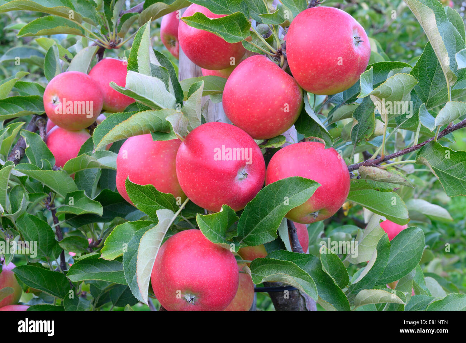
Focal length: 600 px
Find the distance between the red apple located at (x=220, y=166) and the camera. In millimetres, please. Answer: 531 mm
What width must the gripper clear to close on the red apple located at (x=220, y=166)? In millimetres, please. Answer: 77 mm
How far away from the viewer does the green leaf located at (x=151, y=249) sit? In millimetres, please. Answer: 526 mm
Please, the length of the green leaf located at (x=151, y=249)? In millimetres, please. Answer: 83 mm
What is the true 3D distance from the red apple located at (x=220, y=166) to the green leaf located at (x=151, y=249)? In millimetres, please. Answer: 94 mm
